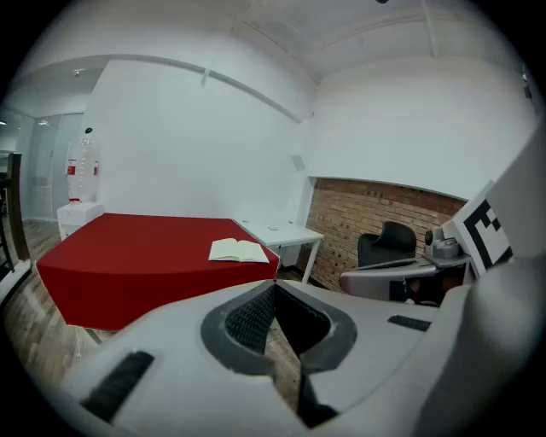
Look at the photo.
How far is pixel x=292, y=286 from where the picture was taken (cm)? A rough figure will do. Depth: 9 centimeters.
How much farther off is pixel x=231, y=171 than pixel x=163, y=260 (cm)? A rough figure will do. By about 76 centimeters.
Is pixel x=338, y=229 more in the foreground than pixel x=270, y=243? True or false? False.
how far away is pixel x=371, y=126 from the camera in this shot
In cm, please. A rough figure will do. Close to 102 centimeters.
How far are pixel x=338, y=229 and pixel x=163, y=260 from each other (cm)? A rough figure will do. 165 centimeters or so.
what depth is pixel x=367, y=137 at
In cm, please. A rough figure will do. Roughly 108 centimeters.
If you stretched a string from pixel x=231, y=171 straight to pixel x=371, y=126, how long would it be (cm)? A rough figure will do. The distance is about 158 centimeters.
